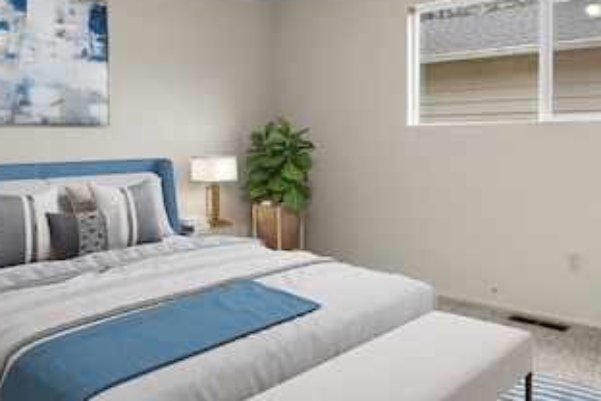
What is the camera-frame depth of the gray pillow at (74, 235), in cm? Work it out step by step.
Edges: (49, 234), (108, 234)
Physical span parallel to the image plane ≈ 34.5 cm
Span in pixels = 108 − 49 = 59 px
Focal length ≈ 570 px
Distance = focal length × physical span / span in pixels = 570 × 34.5 / 59 = 333.3 cm
